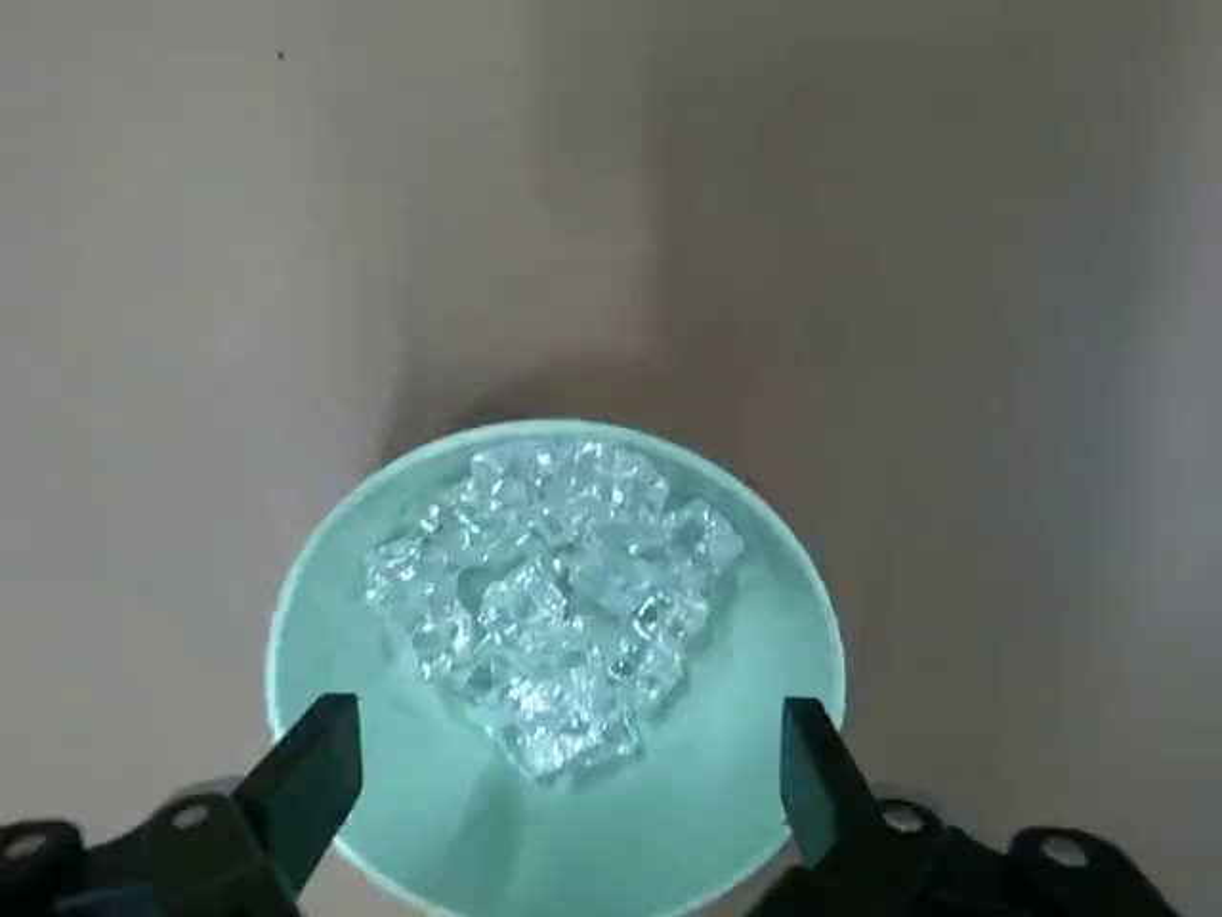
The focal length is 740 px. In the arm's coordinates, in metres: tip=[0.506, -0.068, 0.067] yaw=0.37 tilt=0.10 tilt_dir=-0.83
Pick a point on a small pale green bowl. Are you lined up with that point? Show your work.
Small pale green bowl: pixel (447, 830)
Going straight down, the gripper lands at: (581, 611)
Gap right in the image ≈ -0.037 m
Gap up in the image ≈ -0.056 m
Image right, in the arm's axes = (cos(yaw), sin(yaw)) = (cos(0.37), sin(0.37)) = (0.932, 0.362)
Image up, in the arm's axes = (-sin(yaw), cos(yaw)) = (-0.362, 0.932)
Move = gap right * image right + gap up * image up = -0.037 * (0.932, 0.362) + (-0.056) * (-0.362, 0.932) = (-0.014, -0.066) m
Target = tip + move = (0.506, -0.068) + (-0.014, -0.066) = (0.492, -0.134) m
Distance to move = sqrt((-0.014)^2 + (-0.066)^2) = 0.067 m
Lined up (within 0.02 m)? 0.067 >= 0.02, so no
